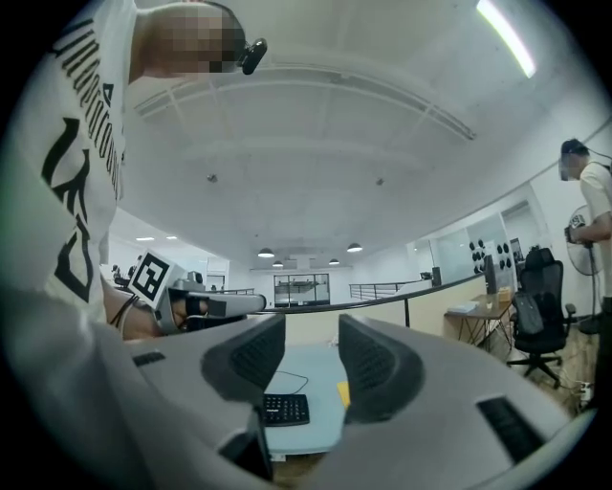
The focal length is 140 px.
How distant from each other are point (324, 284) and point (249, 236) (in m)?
4.26

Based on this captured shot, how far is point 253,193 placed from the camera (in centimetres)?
339.5

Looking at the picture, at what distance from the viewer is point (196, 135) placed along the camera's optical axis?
1.72 m

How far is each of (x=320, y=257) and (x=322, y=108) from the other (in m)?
6.26

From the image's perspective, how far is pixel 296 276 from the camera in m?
7.14

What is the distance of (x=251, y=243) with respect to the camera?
545.4 cm

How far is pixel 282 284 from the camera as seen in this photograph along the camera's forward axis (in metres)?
6.93

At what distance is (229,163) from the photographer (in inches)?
96.50

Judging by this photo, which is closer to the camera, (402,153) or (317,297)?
(402,153)

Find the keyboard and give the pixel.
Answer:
(284,410)

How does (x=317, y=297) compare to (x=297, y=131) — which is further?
(x=317, y=297)

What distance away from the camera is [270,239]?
567.7 cm

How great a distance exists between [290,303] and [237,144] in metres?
6.62

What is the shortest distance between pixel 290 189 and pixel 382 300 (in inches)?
125.00

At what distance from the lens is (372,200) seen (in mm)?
4090

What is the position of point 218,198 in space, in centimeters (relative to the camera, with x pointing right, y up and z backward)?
(-237.2, 110.7, -320.3)

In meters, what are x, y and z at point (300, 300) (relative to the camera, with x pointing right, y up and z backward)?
(-0.545, -2.908, -6.778)

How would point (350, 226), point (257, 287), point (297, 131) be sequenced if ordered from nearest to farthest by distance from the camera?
point (297, 131)
point (350, 226)
point (257, 287)
